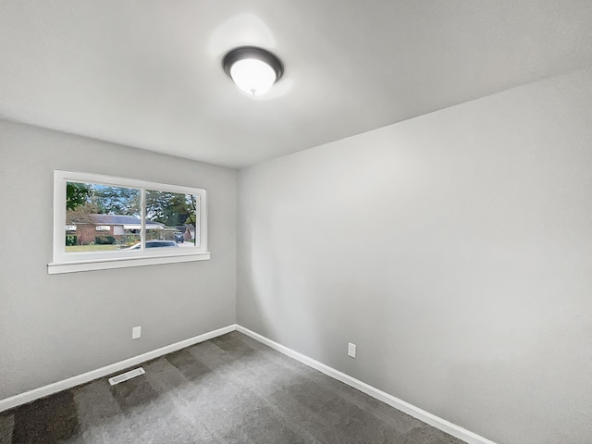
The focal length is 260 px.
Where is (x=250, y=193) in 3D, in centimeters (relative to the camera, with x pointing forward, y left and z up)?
(353, 62, 38)

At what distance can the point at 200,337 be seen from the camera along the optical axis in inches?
130

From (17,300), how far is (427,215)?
3.34 m

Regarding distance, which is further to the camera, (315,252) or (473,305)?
(315,252)

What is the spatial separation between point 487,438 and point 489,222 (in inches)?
55.3

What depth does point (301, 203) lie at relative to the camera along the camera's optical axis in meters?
2.89

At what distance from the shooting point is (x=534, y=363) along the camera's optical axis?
1.55 m

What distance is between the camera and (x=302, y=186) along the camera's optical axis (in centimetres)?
288

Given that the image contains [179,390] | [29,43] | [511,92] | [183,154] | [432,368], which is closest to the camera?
[29,43]

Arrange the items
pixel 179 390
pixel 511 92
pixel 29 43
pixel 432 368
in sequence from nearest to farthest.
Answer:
pixel 29 43 → pixel 511 92 → pixel 432 368 → pixel 179 390

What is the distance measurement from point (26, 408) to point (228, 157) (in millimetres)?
2813

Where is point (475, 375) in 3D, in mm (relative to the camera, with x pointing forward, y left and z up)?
(1756, -1205, -1025)

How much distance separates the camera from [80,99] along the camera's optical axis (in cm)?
176

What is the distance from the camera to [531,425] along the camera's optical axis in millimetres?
1554

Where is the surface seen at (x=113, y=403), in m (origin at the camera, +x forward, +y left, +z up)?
(2.13, 1.48, -1.47)

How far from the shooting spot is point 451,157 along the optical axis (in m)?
1.87

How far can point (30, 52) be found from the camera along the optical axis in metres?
1.29

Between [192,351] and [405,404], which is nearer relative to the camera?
[405,404]

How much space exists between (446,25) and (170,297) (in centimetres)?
333

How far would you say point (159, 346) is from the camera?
9.70ft

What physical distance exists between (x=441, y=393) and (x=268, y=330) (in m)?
1.95

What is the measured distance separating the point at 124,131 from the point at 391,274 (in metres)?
2.63

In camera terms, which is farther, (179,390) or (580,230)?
(179,390)
